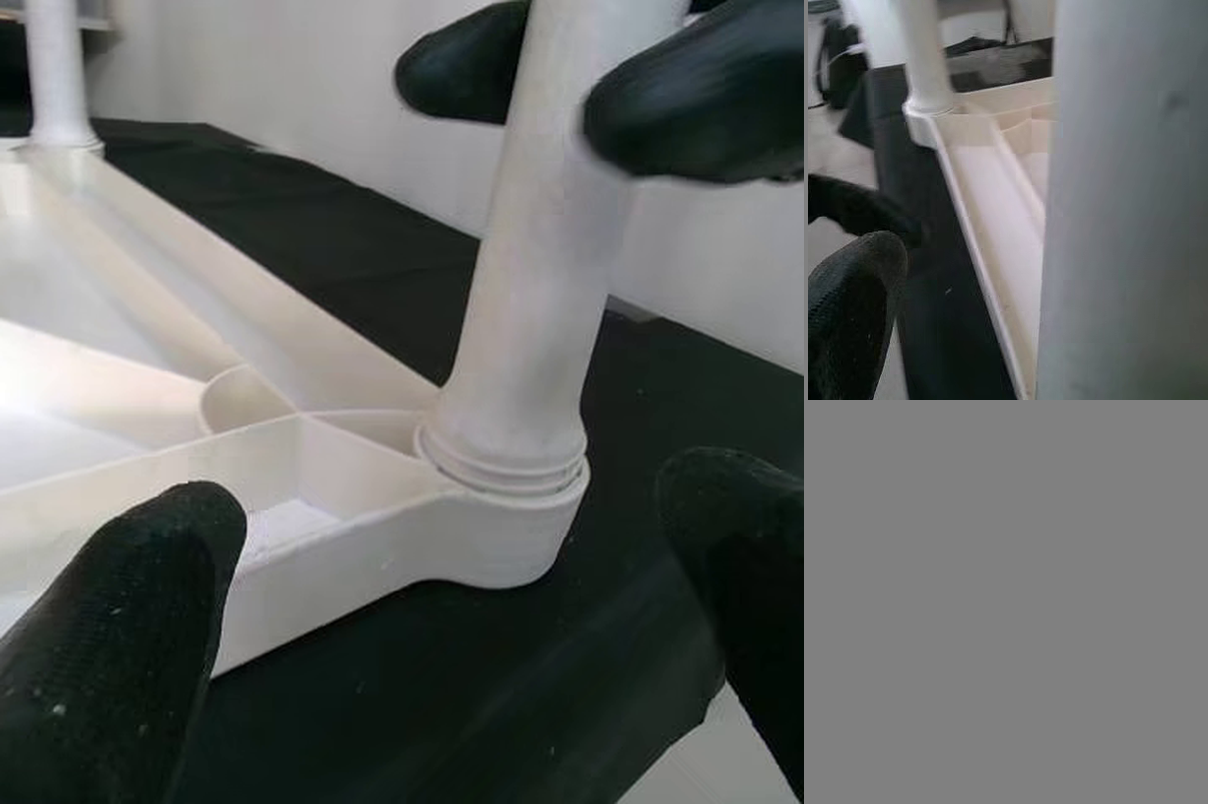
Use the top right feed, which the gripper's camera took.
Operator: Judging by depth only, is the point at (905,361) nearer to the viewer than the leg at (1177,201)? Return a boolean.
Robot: false
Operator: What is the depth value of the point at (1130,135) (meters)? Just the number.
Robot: 0.064
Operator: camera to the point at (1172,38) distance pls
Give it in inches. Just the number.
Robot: 2.2
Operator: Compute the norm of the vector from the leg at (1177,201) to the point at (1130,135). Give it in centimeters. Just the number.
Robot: 1.3
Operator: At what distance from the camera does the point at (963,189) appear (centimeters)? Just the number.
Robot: 30.2
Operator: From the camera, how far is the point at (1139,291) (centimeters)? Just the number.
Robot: 7.3
